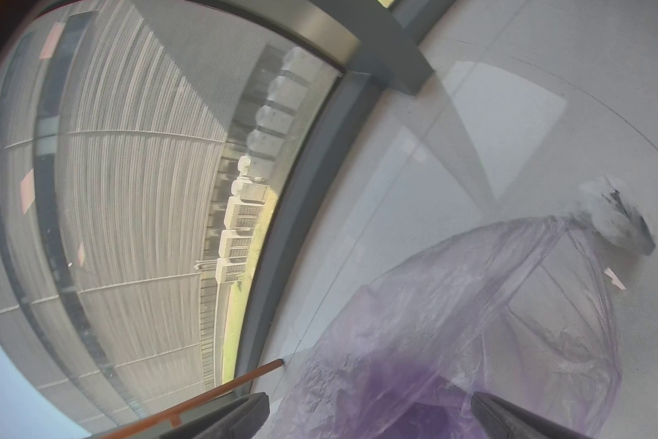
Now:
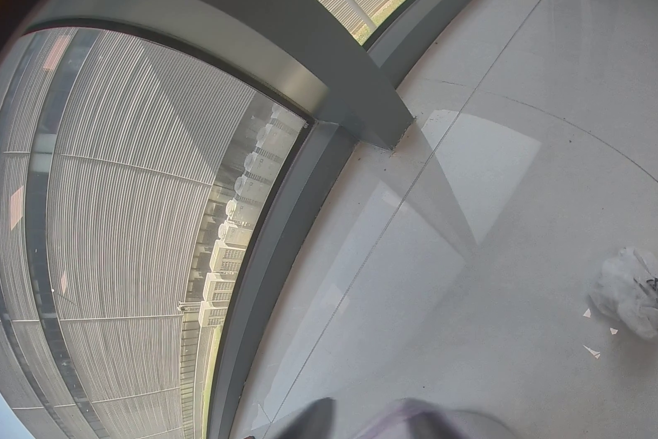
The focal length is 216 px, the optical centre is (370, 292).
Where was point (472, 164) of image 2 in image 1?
[479, 109]
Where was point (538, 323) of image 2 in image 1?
[529, 231]
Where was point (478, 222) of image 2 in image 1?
[482, 153]
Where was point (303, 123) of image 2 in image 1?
[332, 74]
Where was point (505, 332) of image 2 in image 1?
[502, 237]
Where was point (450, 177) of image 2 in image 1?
[461, 118]
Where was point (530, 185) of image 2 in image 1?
[525, 126]
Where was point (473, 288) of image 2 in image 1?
[477, 202]
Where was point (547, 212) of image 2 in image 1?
[537, 147]
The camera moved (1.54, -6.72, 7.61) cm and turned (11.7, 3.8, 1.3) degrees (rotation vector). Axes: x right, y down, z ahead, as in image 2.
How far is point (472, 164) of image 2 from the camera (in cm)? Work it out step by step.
Match in image 1: (479, 109)
Lens distortion: too large to triangulate
Depth ≈ 22.4 cm
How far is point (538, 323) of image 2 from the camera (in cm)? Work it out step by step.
Match in image 1: (529, 231)
Lens distortion: too large to triangulate
Depth ≈ 19.4 cm
